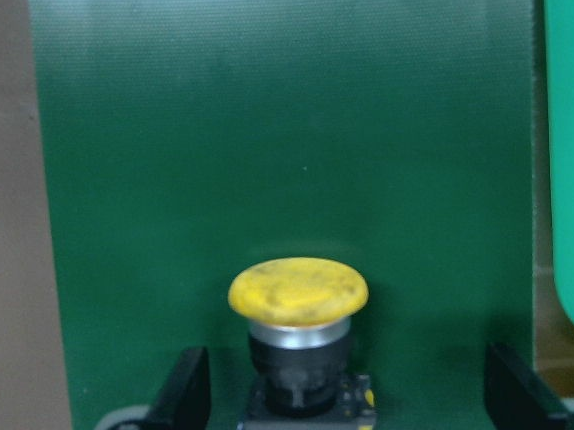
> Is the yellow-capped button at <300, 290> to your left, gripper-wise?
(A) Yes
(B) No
A
